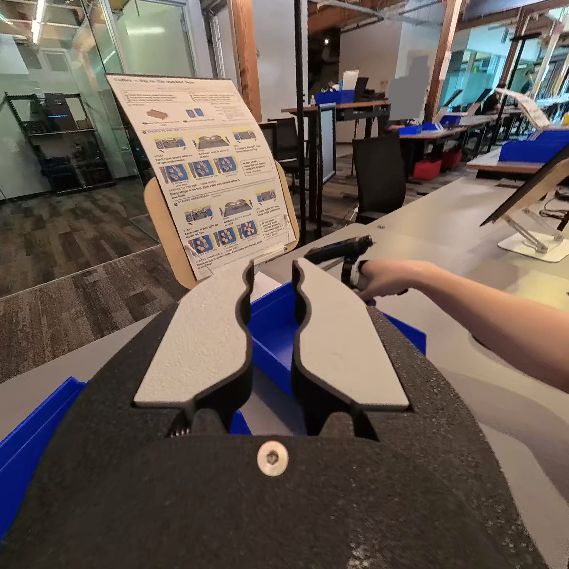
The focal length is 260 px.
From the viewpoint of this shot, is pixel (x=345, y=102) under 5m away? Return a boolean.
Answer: true
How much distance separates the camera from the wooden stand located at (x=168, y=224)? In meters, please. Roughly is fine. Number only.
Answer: 0.49
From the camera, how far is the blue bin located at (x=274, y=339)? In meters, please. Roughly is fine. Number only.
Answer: 0.58
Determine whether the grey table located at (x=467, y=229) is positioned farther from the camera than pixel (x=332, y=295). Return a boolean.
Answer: true
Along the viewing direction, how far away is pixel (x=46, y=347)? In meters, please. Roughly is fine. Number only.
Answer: 1.58
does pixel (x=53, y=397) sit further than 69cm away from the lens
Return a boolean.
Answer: false
